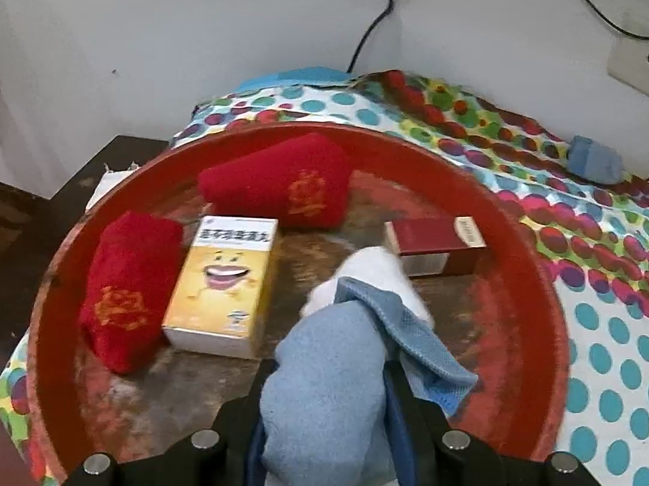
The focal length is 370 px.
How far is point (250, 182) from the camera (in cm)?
23.0
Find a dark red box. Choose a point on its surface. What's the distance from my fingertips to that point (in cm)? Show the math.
Where the fingertips would meet: pixel (328, 366), depth ≈ 13.1 cm
Dark red box: pixel (434, 244), depth ≈ 22.4 cm
Forward = object depth - fingertip depth = 22.4 - 13.1 = 9.3 cm
Right of the fingertips ≈ 6.6 cm
Down from the fingertips ≈ -5.1 cm
Distance = sqrt(forward^2 + right^2 + down^2) = sqrt(9.3^2 + 6.6^2 + (-5.1)^2) = 12.5 cm
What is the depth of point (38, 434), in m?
0.130
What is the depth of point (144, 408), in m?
0.182
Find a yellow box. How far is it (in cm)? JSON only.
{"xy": [225, 283], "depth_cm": 20.0}
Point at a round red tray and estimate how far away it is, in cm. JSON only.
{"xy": [533, 277], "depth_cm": 20.6}
